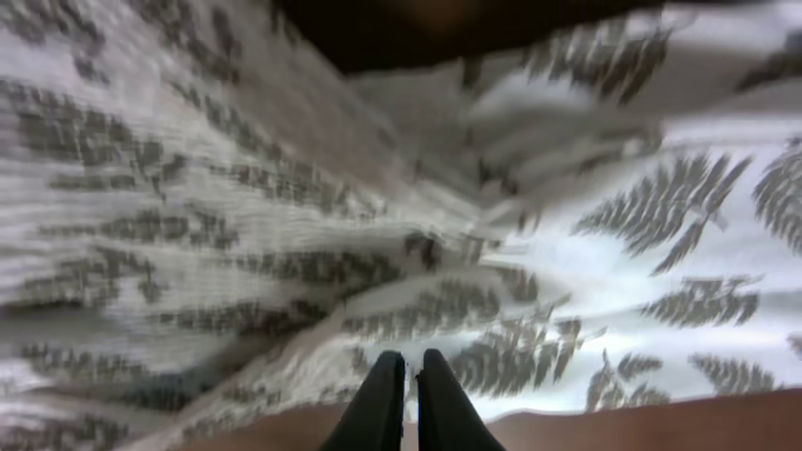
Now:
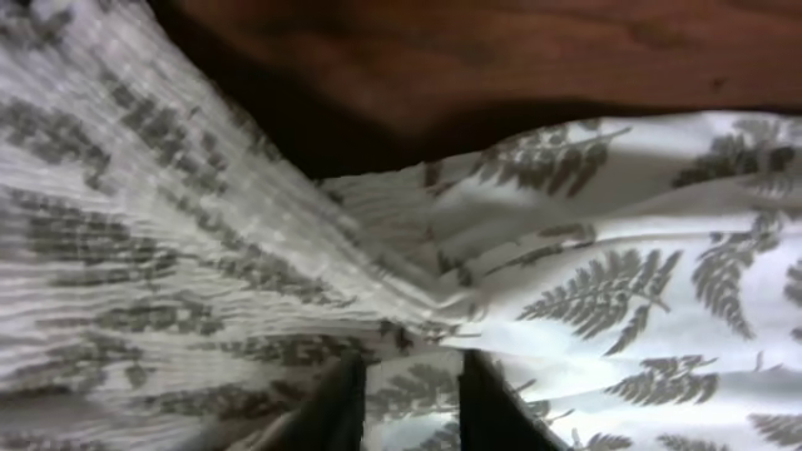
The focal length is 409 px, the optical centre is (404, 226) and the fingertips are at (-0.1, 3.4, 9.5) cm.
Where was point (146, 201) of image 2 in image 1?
[148, 92]
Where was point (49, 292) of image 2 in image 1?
[50, 196]
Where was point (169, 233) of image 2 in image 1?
[177, 132]
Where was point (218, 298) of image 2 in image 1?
[232, 209]
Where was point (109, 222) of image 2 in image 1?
[109, 120]
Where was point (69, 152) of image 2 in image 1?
[54, 30]
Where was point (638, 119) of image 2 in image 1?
[704, 9]
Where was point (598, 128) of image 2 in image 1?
[658, 22]
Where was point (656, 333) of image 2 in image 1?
[707, 252]
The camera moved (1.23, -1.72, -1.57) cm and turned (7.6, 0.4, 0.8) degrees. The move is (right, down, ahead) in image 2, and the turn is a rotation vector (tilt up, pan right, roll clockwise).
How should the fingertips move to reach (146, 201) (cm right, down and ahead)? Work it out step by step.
Same point in image 1: (148, 92)
Lens distortion: small
Corrected for the turn = (148, 92) rotated by (-7.6, -0.4, -0.8) degrees = (151, 153)
Disparity in y = 153 - 201 = -48 px
Pixels from centre = 153 - 226 = -73 px
Depth = (focal length · move down - pixels from centre · move ahead) / disparity = (409 · (-1.72) - (-73) · (-1.57)) / (-48) = (-703.48 - 114.61) / (-48) = -818.09 / (-48) = 17.0 cm
Right of the camera ≈ -10.9 cm
Down from the camera ≈ -1.0 cm
From the fingertips = (right, down, depth) - fingertips = (-10.9, -1.0, 17.0) - (-0.1, 3.4, 9.5) = (-10.8, -4.4, 7.5) cm
Is that point where the fingertips would close? no
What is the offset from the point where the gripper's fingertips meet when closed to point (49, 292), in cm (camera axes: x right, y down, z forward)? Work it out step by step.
Same point in image 1: (50, 196)
Lens distortion: small
Corrected for the turn = (50, 196) rotated by (-7.6, -0.4, -0.8) degrees = (45, 255)
Disparity in y = 255 - 292 = -37 px
Pixels from centre = 255 - 226 = 29 px
Depth = (focal length · move down - pixels from centre · move ahead) / disparity = (409 · (-1.72) - 29 · (-1.57)) / (-37) = (-703.48 - (-45.53)) / (-37) = -657.95 / (-37) = 17.8 cm
Right of the camera ≈ -15.7 cm
Down from the camera ≈ 2.9 cm
From the fingertips = (right, down, depth) - fingertips = (-15.7, 2.9, 17.8) - (-0.1, 3.4, 9.5) = (-15.6, -0.5, 8.3) cm
Is that point where the fingertips would close? no
